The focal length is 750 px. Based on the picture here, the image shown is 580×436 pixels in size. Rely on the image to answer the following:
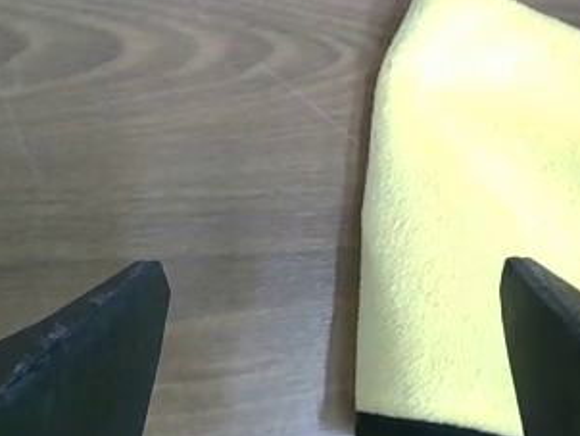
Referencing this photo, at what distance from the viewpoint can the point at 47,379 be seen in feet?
0.309

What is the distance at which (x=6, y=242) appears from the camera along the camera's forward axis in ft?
0.667

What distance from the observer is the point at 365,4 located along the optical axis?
0.796 ft

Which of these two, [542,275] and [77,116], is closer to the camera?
[542,275]

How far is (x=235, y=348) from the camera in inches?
8.57

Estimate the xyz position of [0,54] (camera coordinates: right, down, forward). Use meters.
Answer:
(-0.079, -0.045, 0.208)

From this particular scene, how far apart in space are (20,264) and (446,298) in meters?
0.123

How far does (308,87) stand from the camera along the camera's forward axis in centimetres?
23.3

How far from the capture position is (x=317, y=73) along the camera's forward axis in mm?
235

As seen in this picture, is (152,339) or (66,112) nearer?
(152,339)

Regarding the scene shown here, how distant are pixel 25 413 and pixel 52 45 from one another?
0.148m

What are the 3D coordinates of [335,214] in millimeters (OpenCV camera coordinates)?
(14, -2, 231)

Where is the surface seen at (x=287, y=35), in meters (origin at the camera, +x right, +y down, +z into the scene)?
(-0.001, -0.058, 0.233)

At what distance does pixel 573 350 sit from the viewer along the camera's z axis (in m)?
0.106

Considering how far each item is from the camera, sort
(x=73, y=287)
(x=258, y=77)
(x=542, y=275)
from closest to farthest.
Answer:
(x=542, y=275) → (x=73, y=287) → (x=258, y=77)

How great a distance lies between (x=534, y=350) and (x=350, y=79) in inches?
5.20

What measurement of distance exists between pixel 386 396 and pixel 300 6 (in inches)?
4.85

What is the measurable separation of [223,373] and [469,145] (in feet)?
0.342

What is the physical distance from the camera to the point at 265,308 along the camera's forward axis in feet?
0.727

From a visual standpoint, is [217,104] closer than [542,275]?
No

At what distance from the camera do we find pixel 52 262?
0.676 ft

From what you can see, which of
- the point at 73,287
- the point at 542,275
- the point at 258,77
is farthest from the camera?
the point at 258,77

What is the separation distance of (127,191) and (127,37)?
0.045 meters
